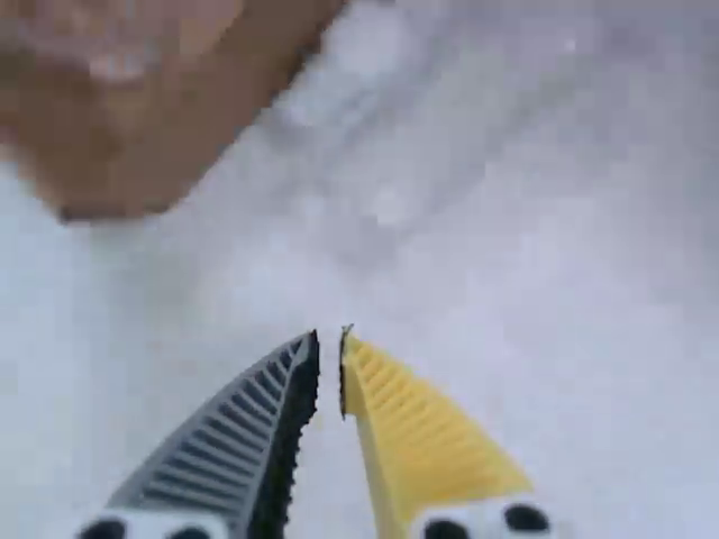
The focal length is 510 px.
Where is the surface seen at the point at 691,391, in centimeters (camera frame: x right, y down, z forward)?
(10.6, 3.9, 16.3)

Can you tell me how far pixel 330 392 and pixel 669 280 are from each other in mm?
125

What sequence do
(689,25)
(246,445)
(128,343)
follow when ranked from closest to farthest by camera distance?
(246,445), (689,25), (128,343)

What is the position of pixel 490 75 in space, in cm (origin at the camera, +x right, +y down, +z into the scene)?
(4.3, -6.5, 16.8)

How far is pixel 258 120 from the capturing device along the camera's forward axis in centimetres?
19.3

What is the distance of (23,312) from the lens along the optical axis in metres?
0.242

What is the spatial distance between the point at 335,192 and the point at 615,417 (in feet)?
0.406

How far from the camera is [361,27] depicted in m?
0.166

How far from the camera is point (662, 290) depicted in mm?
163

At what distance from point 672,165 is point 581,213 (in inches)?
1.15

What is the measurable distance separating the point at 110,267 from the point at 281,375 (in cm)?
14.8

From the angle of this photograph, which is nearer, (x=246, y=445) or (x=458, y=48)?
(x=246, y=445)

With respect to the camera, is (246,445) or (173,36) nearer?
(246,445)

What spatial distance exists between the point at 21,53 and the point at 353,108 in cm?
12.1

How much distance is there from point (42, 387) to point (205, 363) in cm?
9.2

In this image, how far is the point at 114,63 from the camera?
208 mm

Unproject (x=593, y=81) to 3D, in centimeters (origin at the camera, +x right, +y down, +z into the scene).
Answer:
(7.3, -6.0, 16.0)

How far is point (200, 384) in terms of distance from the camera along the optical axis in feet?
0.712

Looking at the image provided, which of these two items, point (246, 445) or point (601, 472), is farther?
point (601, 472)

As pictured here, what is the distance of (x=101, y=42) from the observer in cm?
20.9

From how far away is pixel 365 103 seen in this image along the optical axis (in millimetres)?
176

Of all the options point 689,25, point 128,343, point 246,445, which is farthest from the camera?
point 128,343

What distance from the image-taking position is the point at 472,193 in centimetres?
17.5
